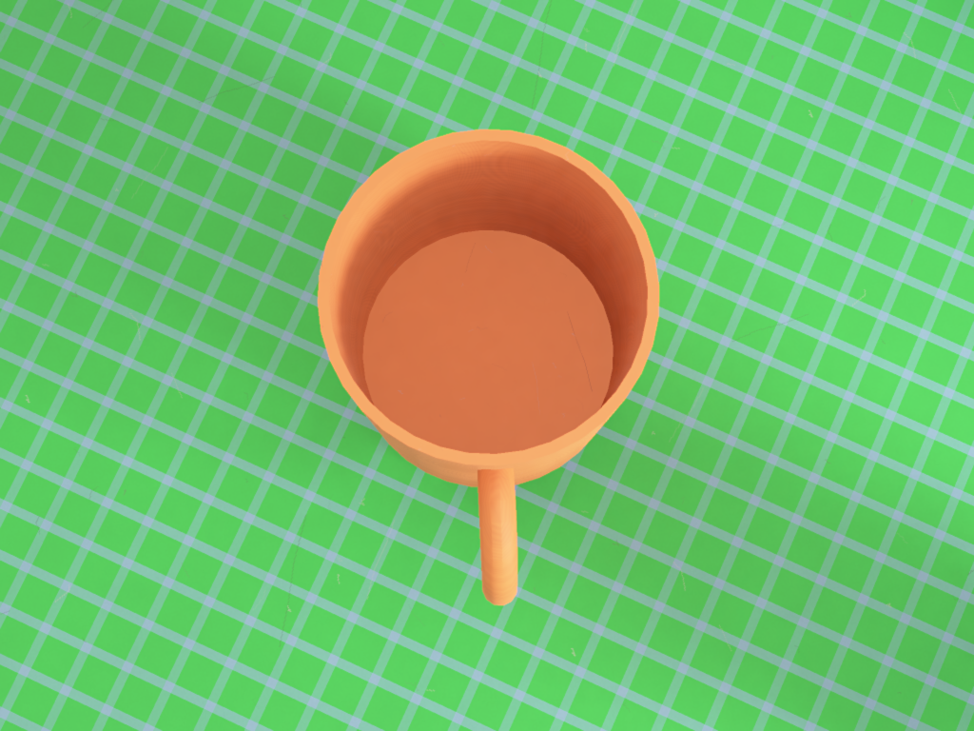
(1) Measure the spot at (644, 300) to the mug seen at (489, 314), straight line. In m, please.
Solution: 0.104 metres.
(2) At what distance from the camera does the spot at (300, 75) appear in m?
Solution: 0.490 metres.
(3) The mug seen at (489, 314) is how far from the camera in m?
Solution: 0.474 metres.
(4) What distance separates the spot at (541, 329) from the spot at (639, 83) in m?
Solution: 0.093 metres.
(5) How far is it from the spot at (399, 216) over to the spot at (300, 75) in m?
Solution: 0.097 metres.
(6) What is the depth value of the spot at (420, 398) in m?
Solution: 0.470 metres.
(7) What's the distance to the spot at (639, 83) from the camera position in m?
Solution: 0.490 metres.
